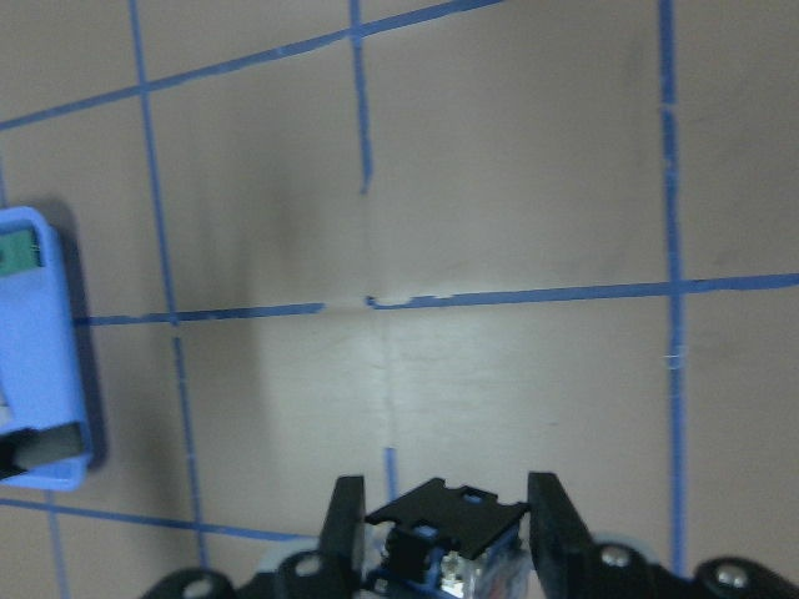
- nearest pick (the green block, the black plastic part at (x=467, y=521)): The black plastic part.
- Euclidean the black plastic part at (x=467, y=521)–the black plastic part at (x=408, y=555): 1.8 cm.
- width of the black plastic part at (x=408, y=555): 1.1 cm.
